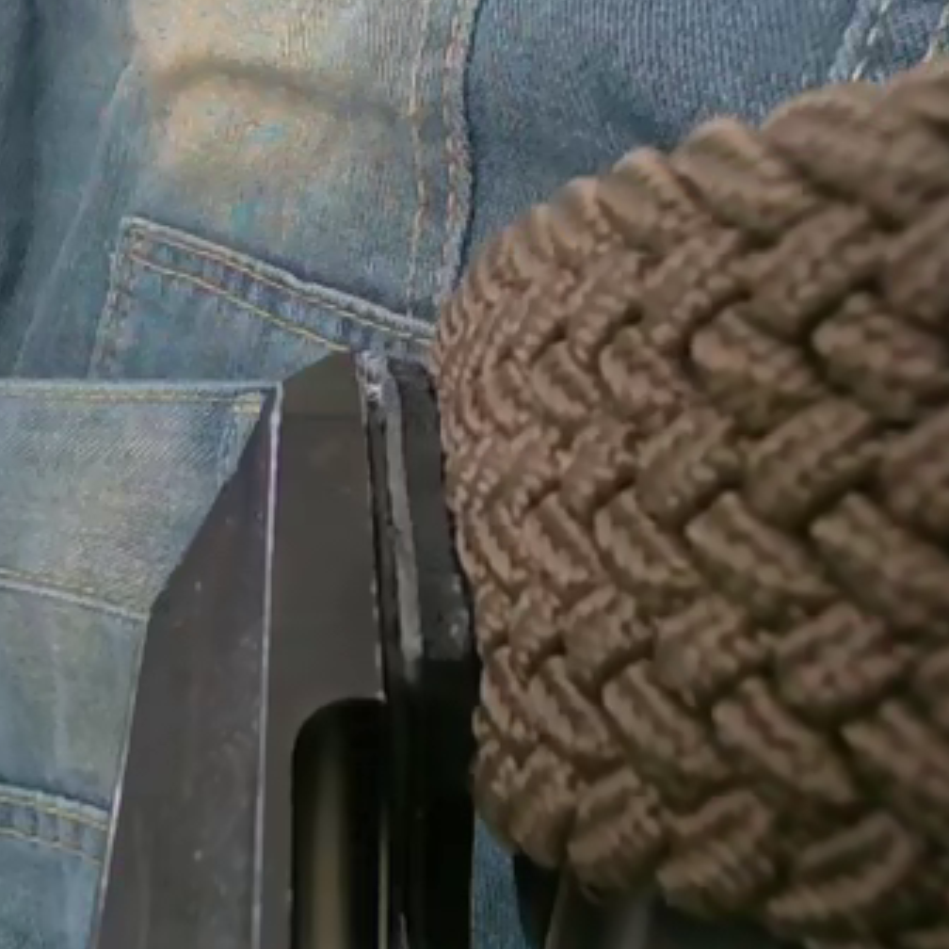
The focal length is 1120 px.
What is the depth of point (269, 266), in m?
0.187
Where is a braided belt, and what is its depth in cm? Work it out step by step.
Location: (828, 563)
Edges: (843, 86), (843, 939)
Apparent size = 939 - 86 = 853 px
Real size: about 4.4 cm
Depth = focal length * real size / apparent size = 1120 * 4.4 / 853 = 5.8 cm
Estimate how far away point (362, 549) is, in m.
0.066
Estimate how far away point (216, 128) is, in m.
0.202
